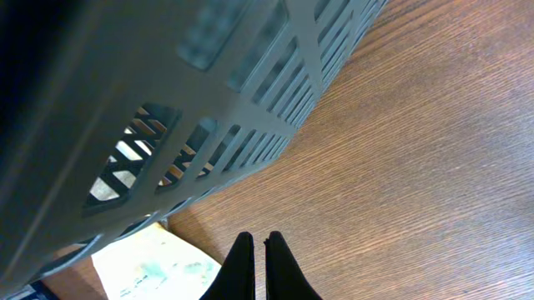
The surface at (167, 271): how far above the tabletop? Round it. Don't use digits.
Three centimetres.
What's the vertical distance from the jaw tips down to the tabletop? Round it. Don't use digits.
Nineteen centimetres.
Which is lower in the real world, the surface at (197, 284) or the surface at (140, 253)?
The surface at (197, 284).
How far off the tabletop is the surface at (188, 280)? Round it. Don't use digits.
Two centimetres.
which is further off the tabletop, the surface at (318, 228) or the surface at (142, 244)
The surface at (142, 244).
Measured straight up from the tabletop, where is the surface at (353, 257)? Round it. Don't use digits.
Zero centimetres.
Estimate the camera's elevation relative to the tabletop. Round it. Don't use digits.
Twenty-eight centimetres.
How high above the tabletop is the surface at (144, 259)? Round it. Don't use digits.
Four centimetres.
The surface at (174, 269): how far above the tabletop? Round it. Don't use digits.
Three centimetres.
